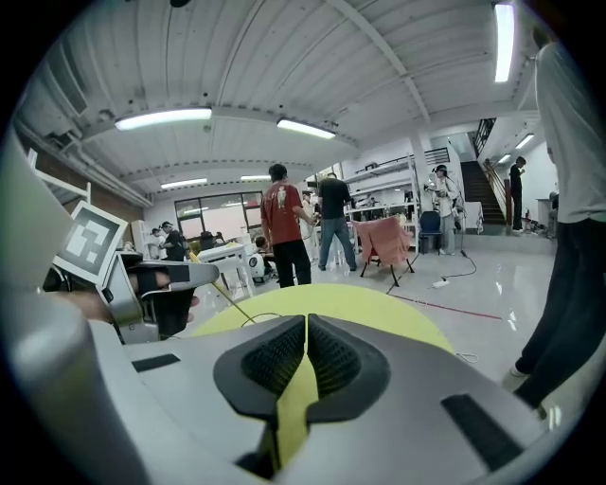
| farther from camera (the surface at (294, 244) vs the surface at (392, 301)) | the surface at (294, 244) |
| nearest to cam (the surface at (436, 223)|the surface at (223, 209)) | the surface at (436, 223) |
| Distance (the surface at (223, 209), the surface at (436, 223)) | 6.84 m |
